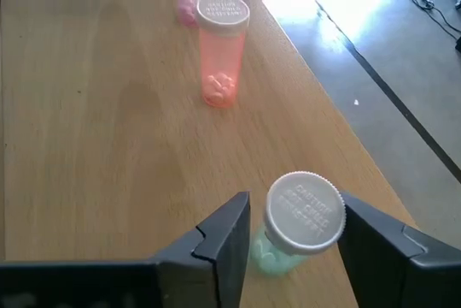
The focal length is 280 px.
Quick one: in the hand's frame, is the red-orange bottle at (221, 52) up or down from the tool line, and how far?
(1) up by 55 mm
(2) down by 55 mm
1
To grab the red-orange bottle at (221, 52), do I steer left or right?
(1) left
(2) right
1
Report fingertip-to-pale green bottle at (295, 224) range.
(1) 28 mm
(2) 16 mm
1
